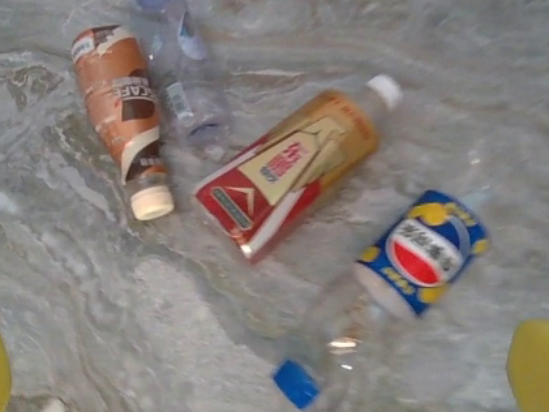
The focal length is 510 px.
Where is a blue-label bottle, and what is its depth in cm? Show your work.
Location: (395, 277)
Opposite edges: (290, 399), (462, 203)
Span in pixels = √((462 - 290)² + (399 - 203)²) = 261 px
Physical span ≈ 17.2 cm
Distance = focal length × physical span / span in pixels = 510 × 17.2 / 261 = 33.6 cm
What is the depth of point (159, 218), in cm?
42.2
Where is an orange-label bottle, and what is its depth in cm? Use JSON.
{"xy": [123, 119], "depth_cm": 40.4}
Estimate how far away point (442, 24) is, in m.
0.480
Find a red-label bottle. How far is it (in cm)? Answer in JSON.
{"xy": [291, 172], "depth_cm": 36.0}
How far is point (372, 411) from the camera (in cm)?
35.2
